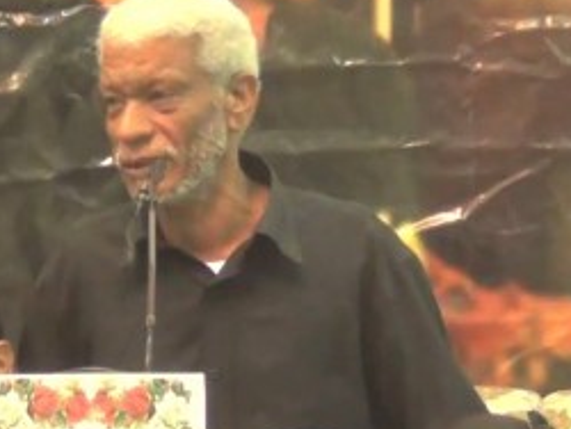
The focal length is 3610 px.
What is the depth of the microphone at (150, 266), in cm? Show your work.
Edge pixels: (154, 164), (145, 370)
Actual size parallel to the image plane ≈ 21.6 cm
Size in pixels = √((154 - 145)² + (370 - 164)²) = 206 px
Depth = focal length · actual size / size in pixels = 3610 · 21.6 / 206 = 378.5 cm
